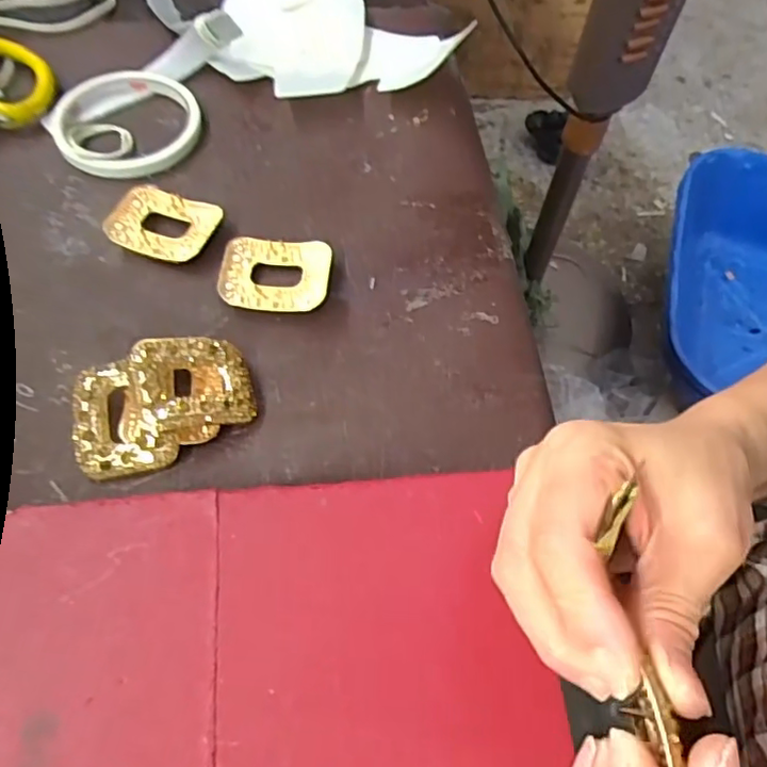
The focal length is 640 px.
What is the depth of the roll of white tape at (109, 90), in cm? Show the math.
Edge pixels: (42, 124), (202, 124)
Real span ≈ 10.4 cm
Span in pixels = 202 - 42 = 160 px
Distance from the camera = focal length · real span / span in pixels = 640 · 10.4 / 160 = 41.6 cm
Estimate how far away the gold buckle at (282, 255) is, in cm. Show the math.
Edge pixels: (219, 272), (329, 278)
Real span ≈ 6.1 cm
Span in pixels = √((329 - 219)² + (278 - 272)²) = 110 px
Distance from the camera = focal length · real span / span in pixels = 640 · 6.1 / 110 = 35.5 cm
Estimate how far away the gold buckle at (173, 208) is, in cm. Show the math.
Edge pixels: (113, 210), (209, 239)
Real span ≈ 5.9 cm
Span in pixels = √((209 - 113)² + (239 - 210)²) = 100 px
Distance from the camera = focal length · real span / span in pixels = 640 · 5.9 / 100 = 37.8 cm
